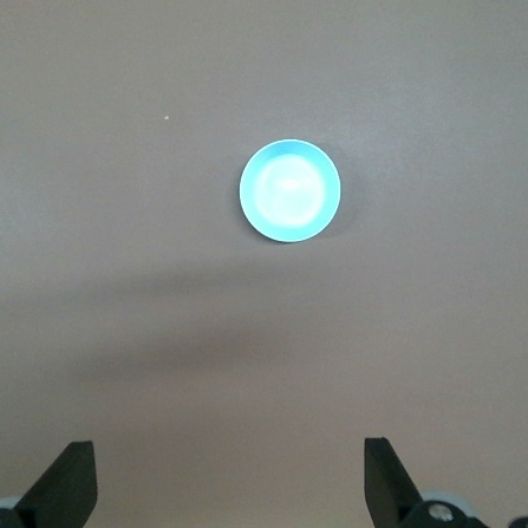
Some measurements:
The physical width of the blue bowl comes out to 126 millimetres.
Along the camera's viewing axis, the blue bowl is 584 millimetres out.
